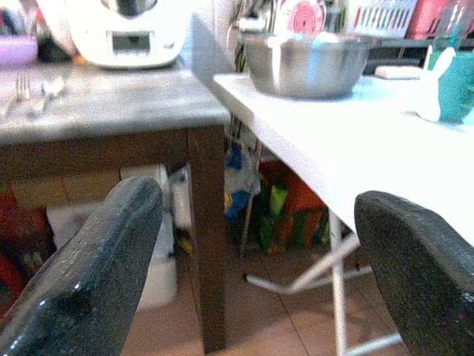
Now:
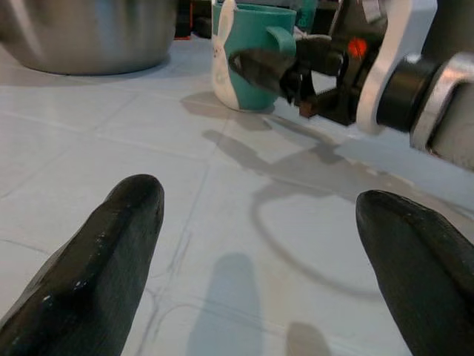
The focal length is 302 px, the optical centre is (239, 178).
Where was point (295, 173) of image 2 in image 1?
out of view
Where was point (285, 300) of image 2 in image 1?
out of view
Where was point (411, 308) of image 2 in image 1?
on the gripper
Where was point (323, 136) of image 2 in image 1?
out of view
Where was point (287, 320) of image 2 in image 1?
out of view
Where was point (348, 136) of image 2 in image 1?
out of view
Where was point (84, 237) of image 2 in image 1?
on the gripper
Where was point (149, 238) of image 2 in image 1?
on the gripper
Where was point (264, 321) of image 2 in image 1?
out of view
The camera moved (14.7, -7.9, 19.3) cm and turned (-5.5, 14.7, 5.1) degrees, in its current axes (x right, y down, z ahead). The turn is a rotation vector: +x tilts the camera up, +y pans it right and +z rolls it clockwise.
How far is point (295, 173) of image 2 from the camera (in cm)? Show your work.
In image 1: out of view, so can't triangulate
Depth ≈ 22.1 cm
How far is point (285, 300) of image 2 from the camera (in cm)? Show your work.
In image 1: out of view, so can't triangulate
Depth ≈ 13.4 cm
